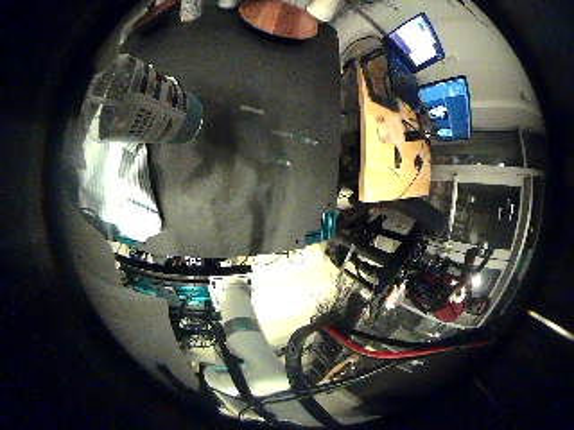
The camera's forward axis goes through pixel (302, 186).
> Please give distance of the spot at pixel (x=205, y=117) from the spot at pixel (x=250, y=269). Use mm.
426
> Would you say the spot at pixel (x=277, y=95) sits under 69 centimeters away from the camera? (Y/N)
Y
